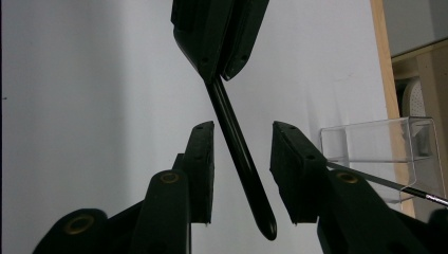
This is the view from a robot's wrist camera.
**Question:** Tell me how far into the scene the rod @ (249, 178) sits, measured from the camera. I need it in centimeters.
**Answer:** 8.7cm

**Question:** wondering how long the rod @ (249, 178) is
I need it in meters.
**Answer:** 0.065m

